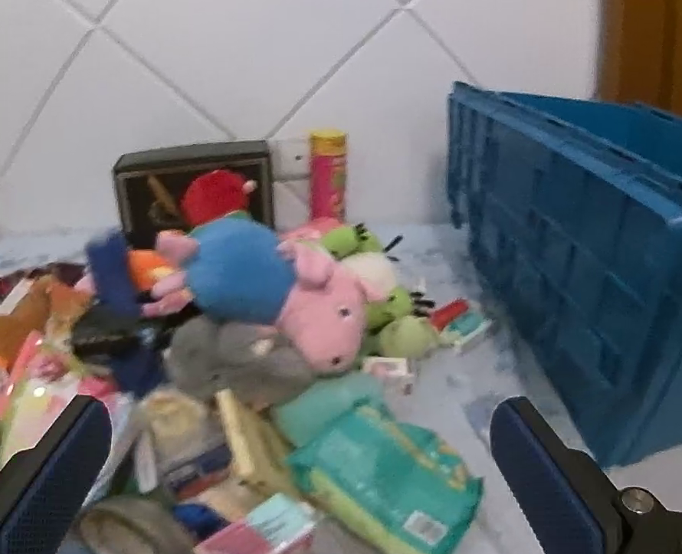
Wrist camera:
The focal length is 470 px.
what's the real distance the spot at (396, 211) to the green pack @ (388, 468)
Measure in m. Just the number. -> 0.692
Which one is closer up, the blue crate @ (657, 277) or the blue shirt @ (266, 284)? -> blue crate
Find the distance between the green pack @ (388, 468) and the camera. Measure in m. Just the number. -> 0.358
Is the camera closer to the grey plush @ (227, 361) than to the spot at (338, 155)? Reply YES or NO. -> YES
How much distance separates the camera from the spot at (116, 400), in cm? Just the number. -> 37.6
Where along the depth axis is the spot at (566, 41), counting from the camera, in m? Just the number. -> 0.821
